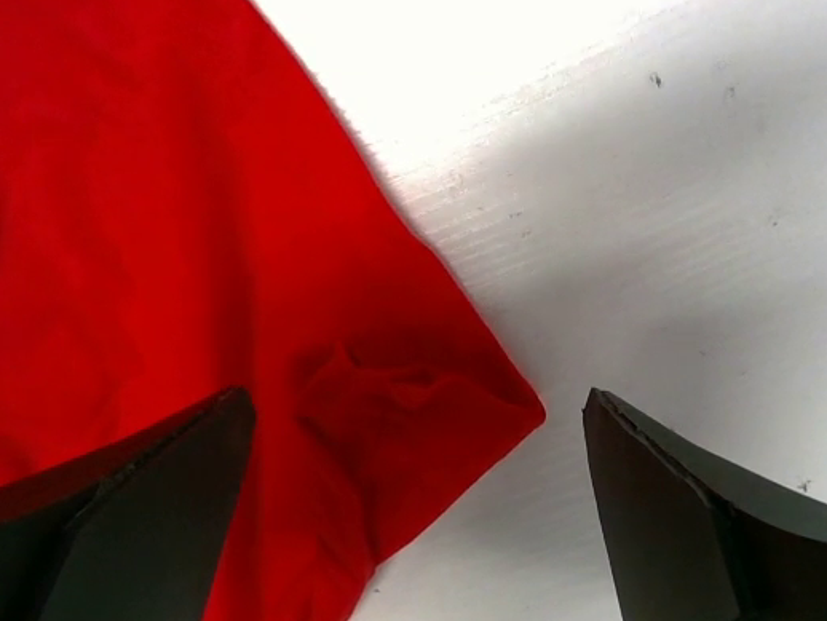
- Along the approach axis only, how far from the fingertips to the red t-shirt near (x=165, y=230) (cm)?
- 3.8 centimeters
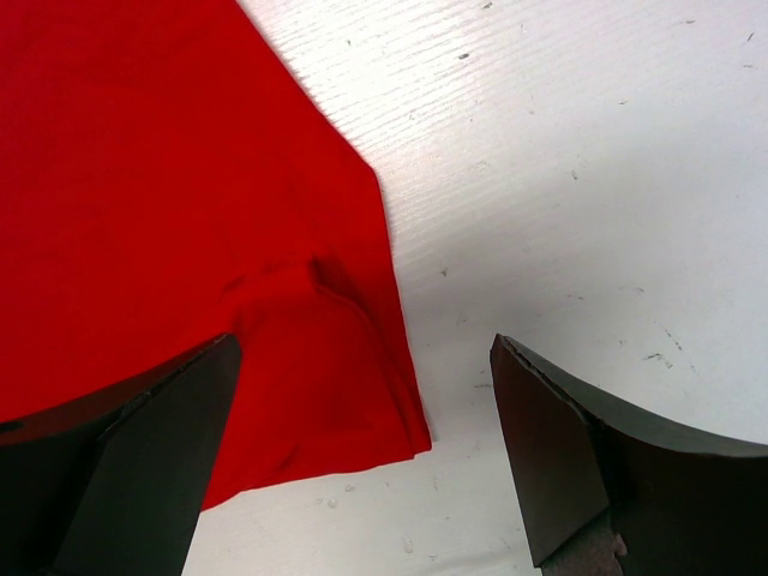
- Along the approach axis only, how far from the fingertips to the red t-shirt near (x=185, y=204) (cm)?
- 9.9 centimeters
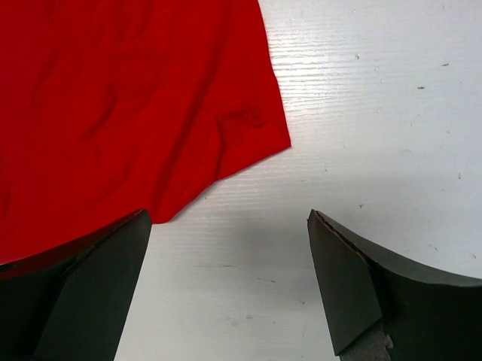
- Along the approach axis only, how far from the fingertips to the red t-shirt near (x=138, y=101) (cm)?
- 12.5 centimeters
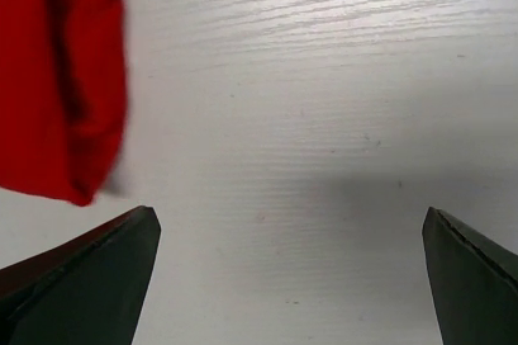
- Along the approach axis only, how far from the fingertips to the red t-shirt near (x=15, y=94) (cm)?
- 10.2 centimeters
